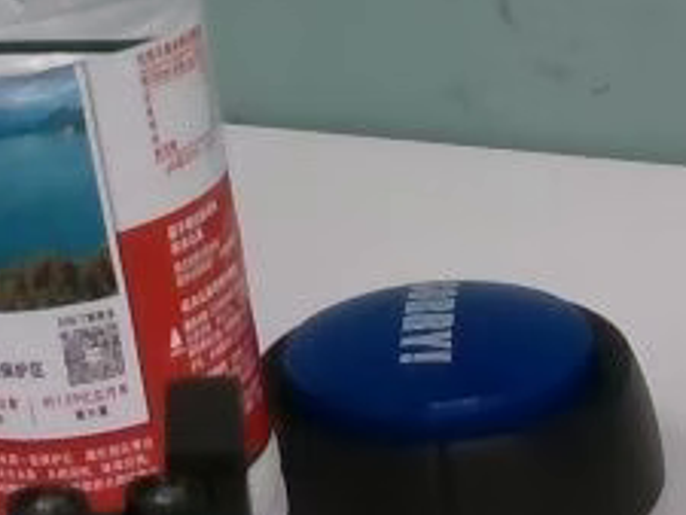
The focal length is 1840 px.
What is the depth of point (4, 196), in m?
0.306
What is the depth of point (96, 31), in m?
0.303
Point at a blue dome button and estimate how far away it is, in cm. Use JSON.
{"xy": [416, 364], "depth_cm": 36.8}
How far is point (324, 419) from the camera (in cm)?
36.4
